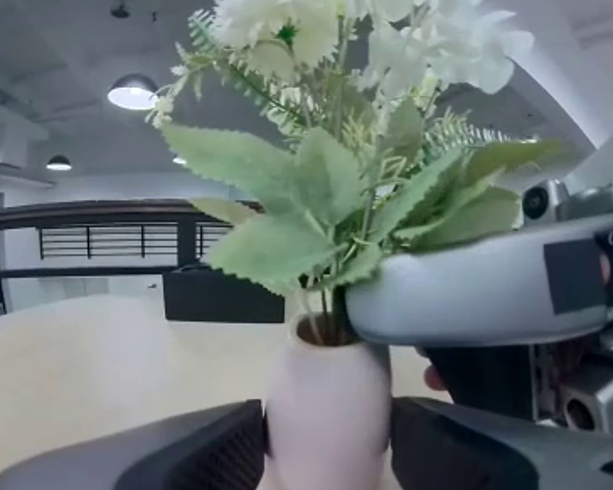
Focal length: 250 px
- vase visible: Yep.
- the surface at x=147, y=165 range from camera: 4.677 m.
